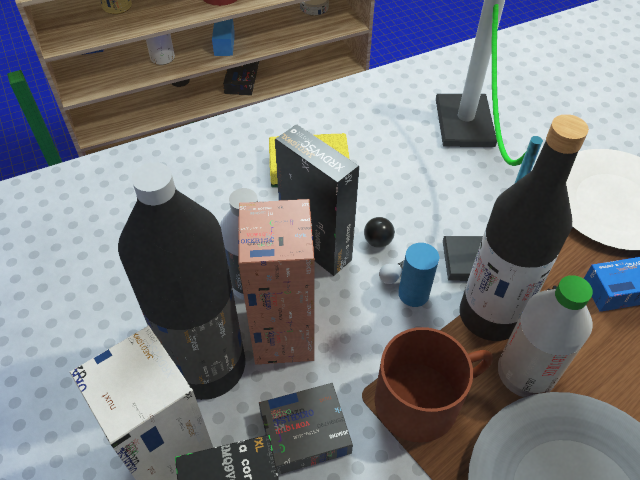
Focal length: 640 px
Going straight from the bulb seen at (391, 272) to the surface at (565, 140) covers three hundred four millimetres.
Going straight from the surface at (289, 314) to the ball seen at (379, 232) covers two hundred seven millimetres.
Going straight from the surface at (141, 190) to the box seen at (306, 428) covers three hundred seventeen millimetres.
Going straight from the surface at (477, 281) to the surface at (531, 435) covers one hundred seventy millimetres.
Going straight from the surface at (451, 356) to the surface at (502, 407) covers eighty-seven millimetres.
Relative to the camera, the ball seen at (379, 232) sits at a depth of eight hundred two millimetres.
